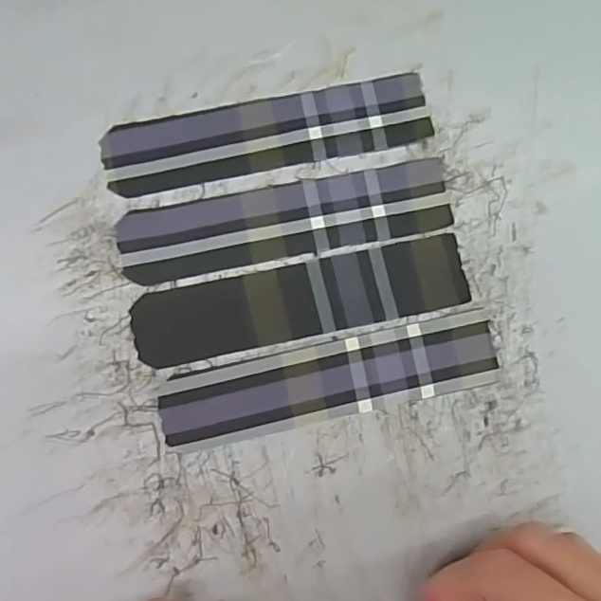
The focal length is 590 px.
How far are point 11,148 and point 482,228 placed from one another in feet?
0.67

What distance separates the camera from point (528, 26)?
0.885ft

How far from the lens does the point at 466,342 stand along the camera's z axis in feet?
0.83

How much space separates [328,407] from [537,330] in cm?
9.7

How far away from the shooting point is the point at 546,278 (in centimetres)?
25.8

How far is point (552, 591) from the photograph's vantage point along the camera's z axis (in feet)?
0.64

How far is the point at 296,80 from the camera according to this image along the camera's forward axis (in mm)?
260

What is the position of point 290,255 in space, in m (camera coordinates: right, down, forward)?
(-0.004, -0.019, 0.252)

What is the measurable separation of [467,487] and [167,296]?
0.488 ft

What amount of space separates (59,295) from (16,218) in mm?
37

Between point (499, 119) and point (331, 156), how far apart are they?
0.08 metres

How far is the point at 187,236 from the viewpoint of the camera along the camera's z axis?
9.73 inches

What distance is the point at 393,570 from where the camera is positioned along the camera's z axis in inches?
9.38

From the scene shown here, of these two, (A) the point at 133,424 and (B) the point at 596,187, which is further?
(B) the point at 596,187

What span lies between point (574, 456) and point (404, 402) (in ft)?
0.25

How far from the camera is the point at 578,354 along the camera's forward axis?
0.831 ft

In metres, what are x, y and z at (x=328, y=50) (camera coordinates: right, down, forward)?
(0.012, -0.111, 0.262)

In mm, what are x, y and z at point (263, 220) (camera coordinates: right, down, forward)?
(-16, -34, 251)

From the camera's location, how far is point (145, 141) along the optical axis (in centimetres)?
25.4
